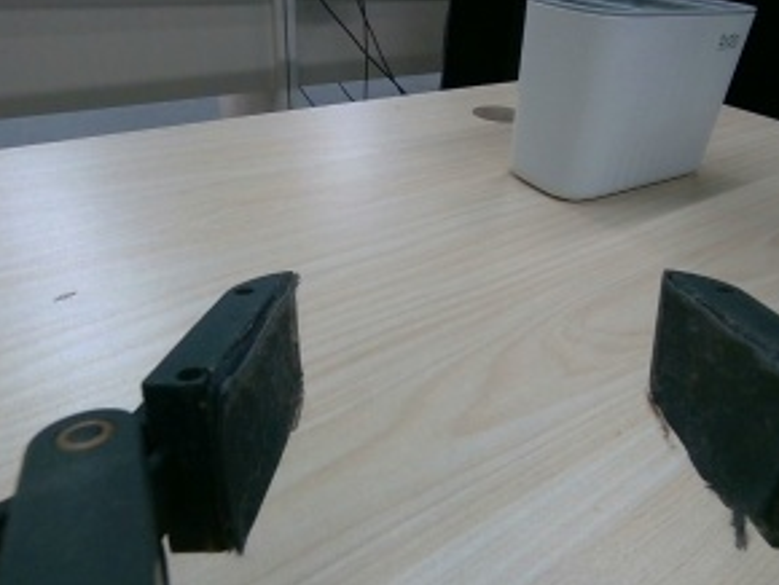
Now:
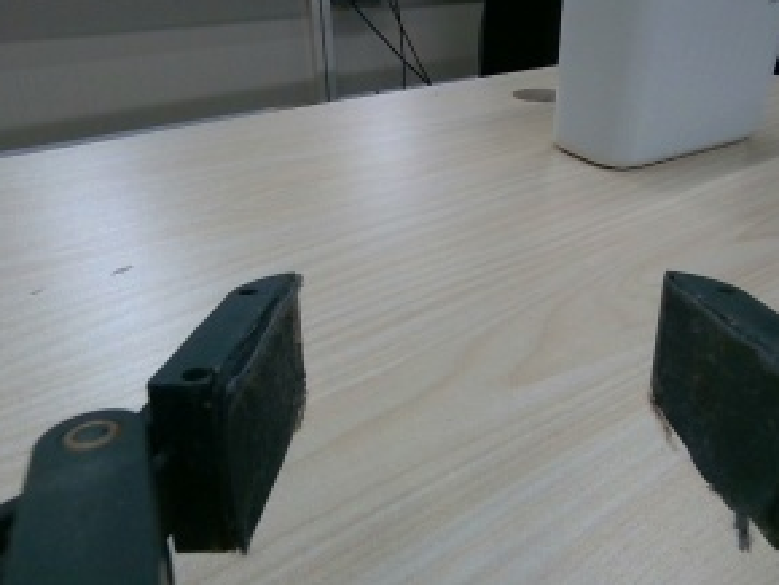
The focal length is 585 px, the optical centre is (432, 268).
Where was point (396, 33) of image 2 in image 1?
[360, 27]
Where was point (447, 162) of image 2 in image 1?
[404, 185]
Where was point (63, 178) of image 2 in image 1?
[4, 185]
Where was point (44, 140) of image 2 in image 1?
out of view
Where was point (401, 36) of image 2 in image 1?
[366, 30]
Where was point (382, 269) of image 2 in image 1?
[335, 304]
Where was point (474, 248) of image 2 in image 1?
[427, 283]
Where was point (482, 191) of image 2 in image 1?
[437, 220]
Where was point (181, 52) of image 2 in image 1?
[135, 32]
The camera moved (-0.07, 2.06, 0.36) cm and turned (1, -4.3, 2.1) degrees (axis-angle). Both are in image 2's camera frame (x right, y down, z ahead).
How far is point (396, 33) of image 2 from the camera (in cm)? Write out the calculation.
In image 1: (360, 27)
Lens distortion: small
With the camera's turn undone = (360, 27) rotated by (-1, 4.3, -2.1) degrees = (396, 42)
Parallax in y = 42 − 33 = 9 px, too small to triangulate
Depth by eye ≈ 163.9 cm
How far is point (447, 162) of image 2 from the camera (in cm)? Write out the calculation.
In image 1: (404, 185)
Lens distortion: small
With the camera's turn undone = (404, 185) rotated by (-1, 4.3, -2.1) degrees = (445, 196)
Parallax in y = 196 − 162 = 34 px
Pixels from centre = 196 − 268 = -72 px
Depth = (focal length × move down − pixels from centre × move ahead) ÷ parallax = (585 × 2.06 − (-72) × 0.36) ÷ 34 = (1205.1 − (-25.92)) ÷ 34 = 1231.02 ÷ 34 = 36.2 cm
